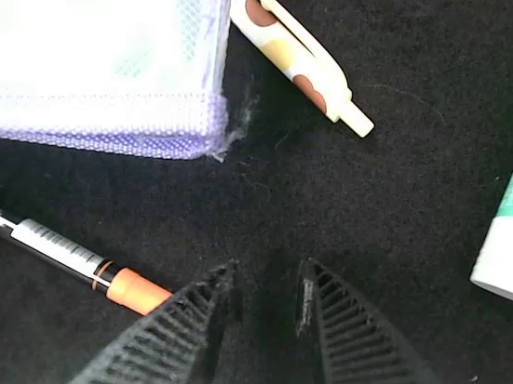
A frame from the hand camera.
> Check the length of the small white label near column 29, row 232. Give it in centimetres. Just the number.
3.0
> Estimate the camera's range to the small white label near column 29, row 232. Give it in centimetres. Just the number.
13.6
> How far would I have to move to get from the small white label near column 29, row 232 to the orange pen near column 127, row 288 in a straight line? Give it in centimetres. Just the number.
3.7
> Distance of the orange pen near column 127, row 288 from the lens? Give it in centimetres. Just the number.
13.2
